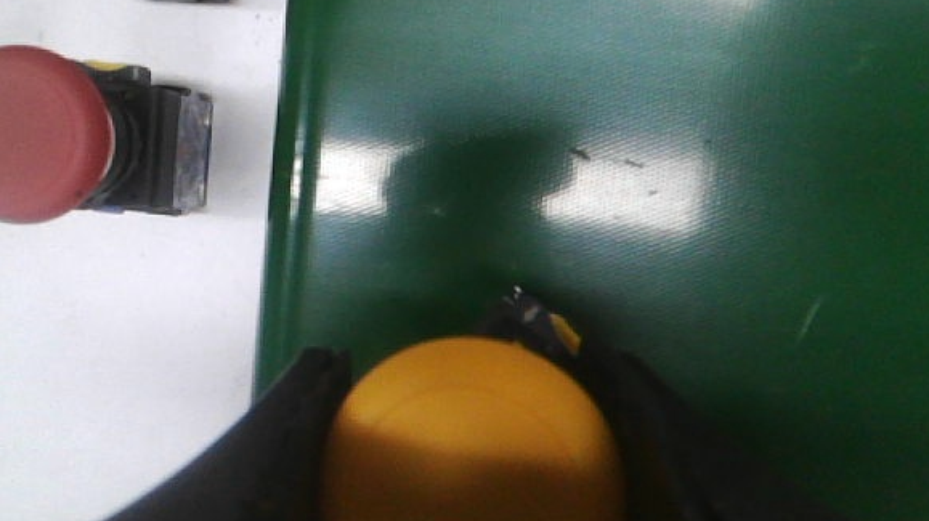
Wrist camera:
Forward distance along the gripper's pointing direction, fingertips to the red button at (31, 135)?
67 mm more.
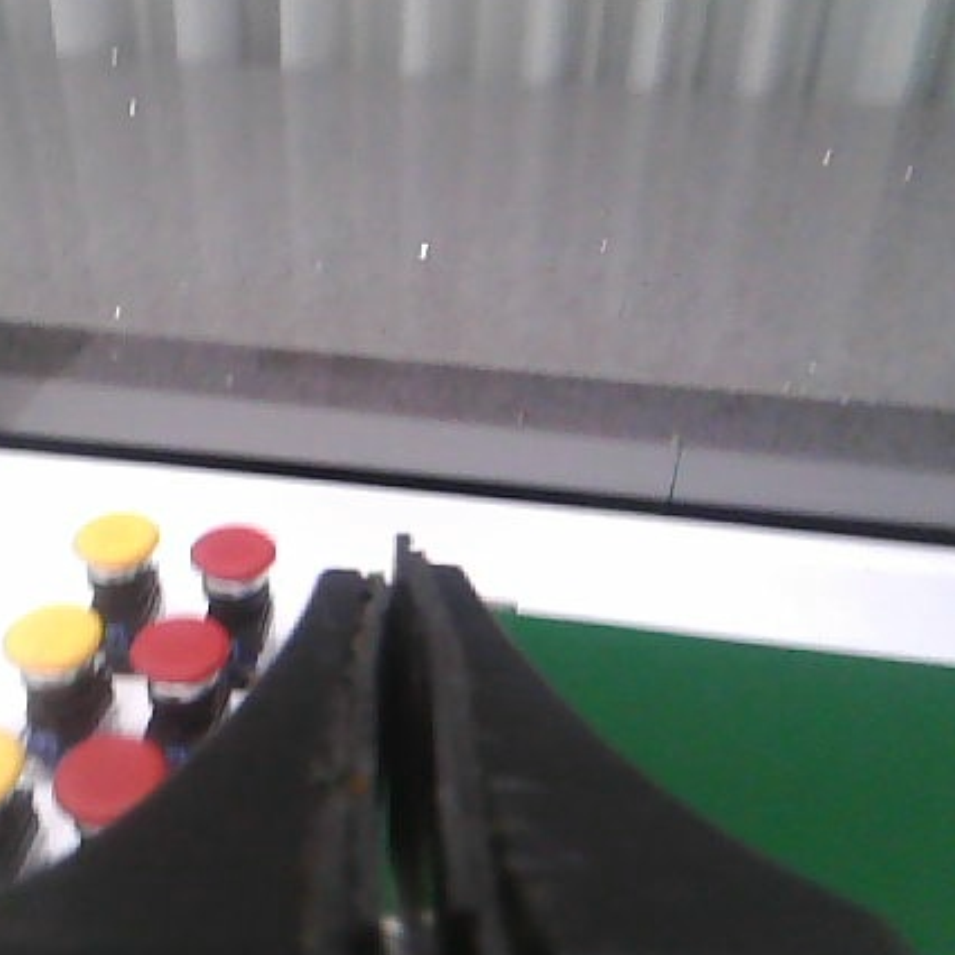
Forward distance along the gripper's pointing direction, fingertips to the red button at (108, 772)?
219 mm more.
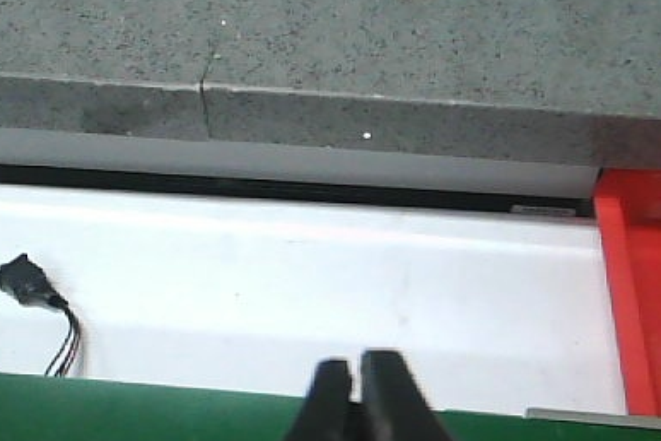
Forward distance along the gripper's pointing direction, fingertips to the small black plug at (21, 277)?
328 mm more.
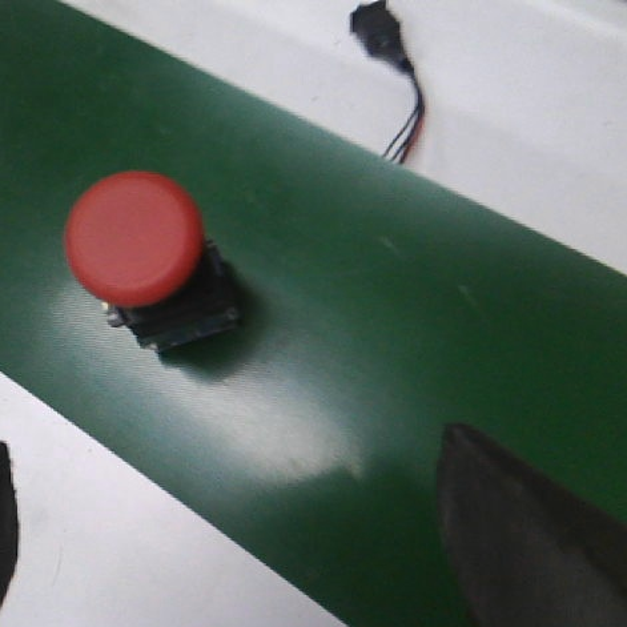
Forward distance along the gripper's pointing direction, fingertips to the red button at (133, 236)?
54 mm more.
